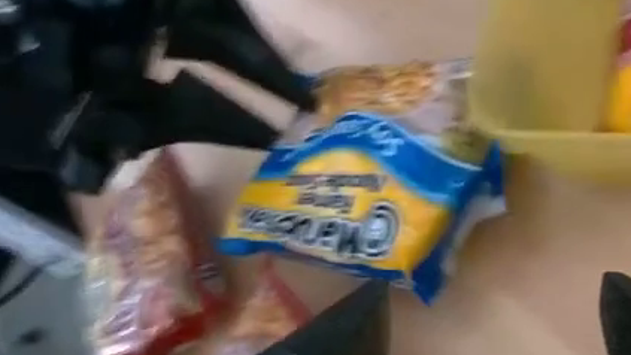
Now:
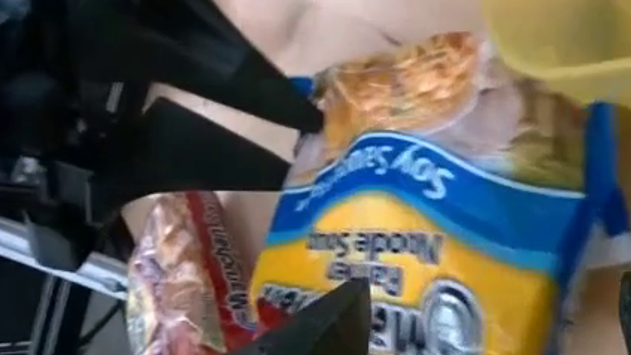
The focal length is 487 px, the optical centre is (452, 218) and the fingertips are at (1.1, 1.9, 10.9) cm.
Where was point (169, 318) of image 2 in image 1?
[141, 282]
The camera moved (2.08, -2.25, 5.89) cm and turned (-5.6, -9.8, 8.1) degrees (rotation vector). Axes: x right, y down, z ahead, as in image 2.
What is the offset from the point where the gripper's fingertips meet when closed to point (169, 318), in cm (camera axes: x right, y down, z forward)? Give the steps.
In image 1: (141, 282)
Lens distortion: small
Without the rotation = (141, 282) rotated by (5.6, 9.8, -8.1) degrees = (258, 264)
Shift in x = 258 - 169 = 89 px
Pixels from centre = 258 - 452 = -194 px
Depth = (focal length × move right - pixels from centre × move ahead) / shift = (487 × 2.08 - (-194) × 5.89) / 89 = (1012.96 - (-1142.66)) / 89 = 2155.62 / 89 = 24.2 cm
Right of the camera = (x - centre x) × depth / focal length = (169 - 452) × 24.2 / 487 = -14.1 cm
Down from the camera = (y - centre y) × depth / focal length = (318 - 218) × 24.2 / 487 = 5.0 cm
Offset = (right, down, depth) - fingertips = (-14.1, 5.0, 24.2) - (1.1, 1.9, 10.9) = (-15.2, 3.1, 13.3) cm
Between the fingers? no
